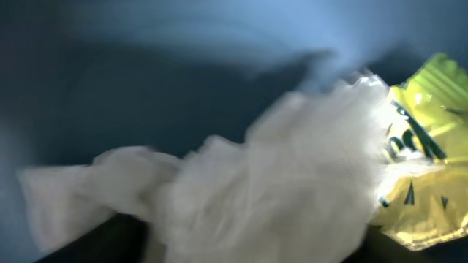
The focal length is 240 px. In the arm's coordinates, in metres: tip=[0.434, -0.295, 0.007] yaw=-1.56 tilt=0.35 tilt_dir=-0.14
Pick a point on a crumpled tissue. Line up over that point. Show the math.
Crumpled tissue: pixel (278, 183)
Spot straight below the gripper: (233, 215)
Error right in the picture ≈ 0.012 m
Error up in the picture ≈ 0.020 m
Picture right, in the arm's axes = (cos(yaw), sin(yaw)) = (cos(-1.56), sin(-1.56)) = (0.011, -1.000)
Picture up, in the arm's axes = (-sin(yaw), cos(yaw)) = (1.000, 0.011)
Move = error right × picture right + error up × picture up = 0.012 × (0.011, -1.000) + 0.020 × (1.000, 0.011) = (0.020, -0.012) m
New position = tip + move = (0.434, -0.295) + (0.020, -0.012) = (0.454, -0.307) m
Distance to move = √(0.020² + (-0.012)²) = 0.023 m
Lined up before the move (within 0.02 m)? 0.023 ≥ 0.02, so no
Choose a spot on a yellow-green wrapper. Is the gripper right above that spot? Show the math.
Yellow-green wrapper: pixel (424, 168)
Spot straight below the gripper: (233, 215)
Error right in the picture ≈ 0.082 m
Error up in the picture ≈ 0.019 m
Picture right, in the arm's axes = (cos(yaw), sin(yaw)) = (cos(-1.56), sin(-1.56)) = (0.011, -1.000)
Picture up, in the arm's axes = (-sin(yaw), cos(yaw)) = (1.000, 0.011)
Move = error right × picture right + error up × picture up = 0.082 × (0.011, -1.000) + 0.019 × (1.000, 0.011) = (0.020, -0.082) m
New position = tip + move = (0.434, -0.295) + (0.020, -0.082) = (0.454, -0.377) m
Distance to move = √(0.020² + (-0.082)²) = 0.084 m
Lined up (within 0.02 m)? 0.084 ≥ 0.02, so no
